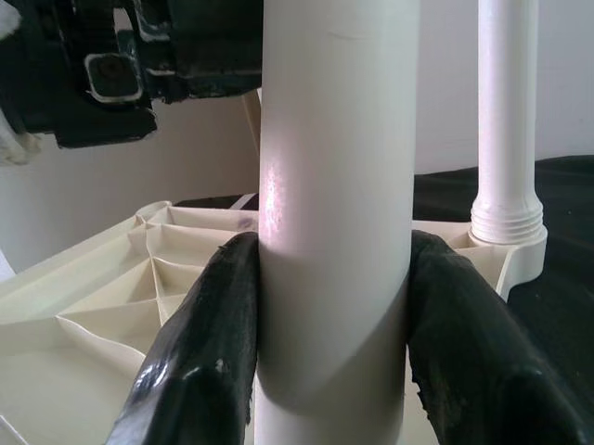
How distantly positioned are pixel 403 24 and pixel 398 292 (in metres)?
0.052

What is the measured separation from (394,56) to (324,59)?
0.014 meters

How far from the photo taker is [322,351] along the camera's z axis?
0.072 metres

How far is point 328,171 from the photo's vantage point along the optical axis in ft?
0.232

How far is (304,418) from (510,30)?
0.872 ft

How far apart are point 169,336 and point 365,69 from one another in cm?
5.8

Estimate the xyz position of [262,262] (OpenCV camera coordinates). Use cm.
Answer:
(-0.7, 1.0, 8.0)

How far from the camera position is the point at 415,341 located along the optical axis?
72 millimetres

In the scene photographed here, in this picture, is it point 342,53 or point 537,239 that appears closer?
point 342,53

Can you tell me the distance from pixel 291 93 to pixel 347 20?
1.6cm

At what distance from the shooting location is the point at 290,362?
0.245 ft

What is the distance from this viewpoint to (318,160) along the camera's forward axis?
0.071 metres

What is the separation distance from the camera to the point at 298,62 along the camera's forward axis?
7.1 centimetres

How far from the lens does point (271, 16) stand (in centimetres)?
7.6

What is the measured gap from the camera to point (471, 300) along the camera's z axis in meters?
0.063

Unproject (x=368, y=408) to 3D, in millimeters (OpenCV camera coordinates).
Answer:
(14, 38, 75)

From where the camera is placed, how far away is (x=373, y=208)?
0.233 feet

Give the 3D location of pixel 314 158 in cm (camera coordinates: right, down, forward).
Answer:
(0.3, -1.1, 7.1)

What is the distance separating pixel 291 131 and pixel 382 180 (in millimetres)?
20

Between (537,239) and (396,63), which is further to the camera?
(537,239)
